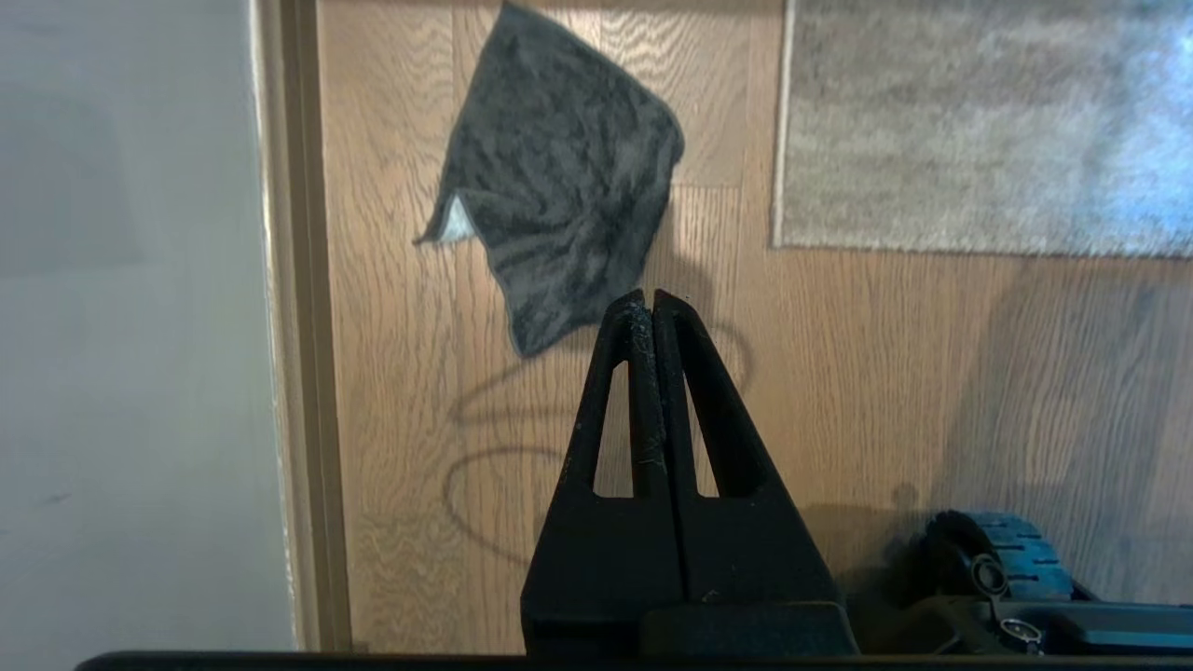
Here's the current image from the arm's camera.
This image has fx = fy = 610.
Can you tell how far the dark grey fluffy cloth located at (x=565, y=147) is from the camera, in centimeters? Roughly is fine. 53 cm from the camera.
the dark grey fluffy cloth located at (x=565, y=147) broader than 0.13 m yes
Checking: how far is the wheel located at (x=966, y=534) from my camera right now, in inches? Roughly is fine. The camera is 21 in from the wheel located at (x=966, y=534).
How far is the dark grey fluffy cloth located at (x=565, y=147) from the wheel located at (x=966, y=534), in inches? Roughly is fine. Estimated: 19 in.
